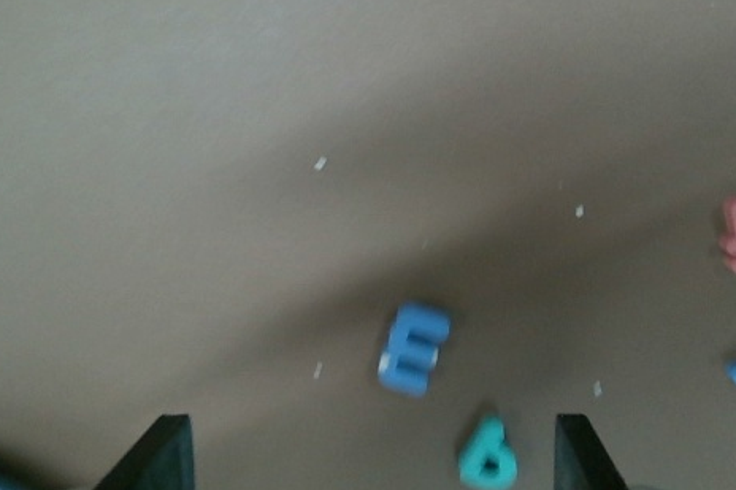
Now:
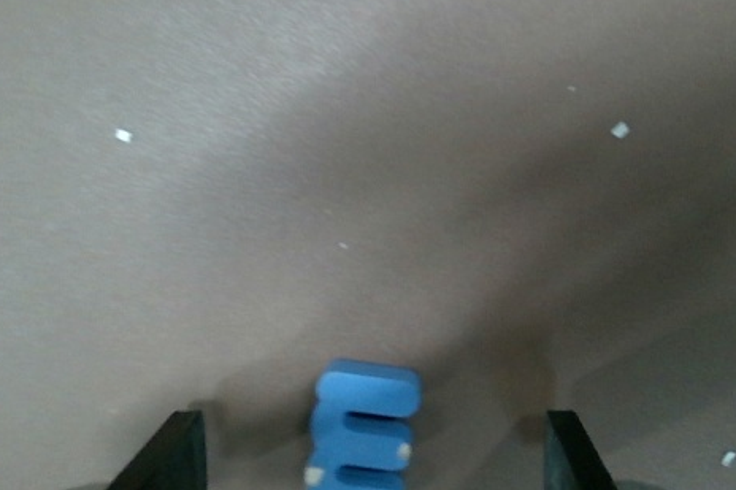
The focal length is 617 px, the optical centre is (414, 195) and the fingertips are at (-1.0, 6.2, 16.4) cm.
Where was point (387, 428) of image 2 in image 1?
[428, 346]
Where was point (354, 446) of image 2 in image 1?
[409, 352]
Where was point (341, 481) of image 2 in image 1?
[398, 370]
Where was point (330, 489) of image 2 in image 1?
[390, 374]
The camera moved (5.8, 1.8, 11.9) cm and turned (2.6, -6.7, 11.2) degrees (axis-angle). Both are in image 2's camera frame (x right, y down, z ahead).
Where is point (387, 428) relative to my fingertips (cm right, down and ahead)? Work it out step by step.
Match in image 1: (428, 346)
Lens distortion: small
Corrected for the turn = (428, 346) rotated by (-2.6, 6.7, -11.2) degrees = (534, 365)
Disparity in x = 534 - 387 = 147 px
Pixels from centre = 534 - 414 = 120 px
Depth = (focal length × move right - pixels from centre × move ahead) / disparity = (617 × 5.8 - 120 × 11.9) / 147 = (3578.6 - 1428) / 147 = 2150.6 / 147 = 14.6 cm
Right of the camera = (x - centre x) × depth / focal length = (387 - 414) × 14.6 / 617 = -0.6 cm
Down from the camera = (y - centre y) × depth / focal length = (428 - 195) × 14.6 / 617 = 5.5 cm
From the fingertips = (right, down, depth) - fingertips = (-0.6, 5.5, 14.6) - (-1.0, 6.2, 16.4) = (0.4, -0.7, -1.8) cm
Between the fingers? yes
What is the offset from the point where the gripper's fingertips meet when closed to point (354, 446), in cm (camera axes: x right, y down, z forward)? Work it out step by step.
Match in image 1: (409, 352)
Lens distortion: small
Corrected for the turn = (409, 352) rotated by (-2.6, 6.7, -11.2) degrees = (516, 374)
Disparity in x = 516 - 354 = 162 px
Pixels from centre = 516 - 414 = 102 px
Depth = (focal length × move right - pixels from centre × move ahead) / disparity = (617 × 5.8 - 102 × 11.9) / 162 = (3578.6 - 1213.8) / 162 = 2364.8 / 162 = 14.6 cm
Right of the camera = (x - centre x) × depth / focal length = (354 - 414) × 14.6 / 617 = -1.4 cm
Down from the camera = (y - centre y) × depth / focal length = (446 - 195) × 14.6 / 617 = 5.9 cm
From the fingertips = (right, down, depth) - fingertips = (-1.4, 5.9, 14.6) - (-1.0, 6.2, 16.4) = (-0.4, -0.3, -1.8) cm
Between the fingers? yes
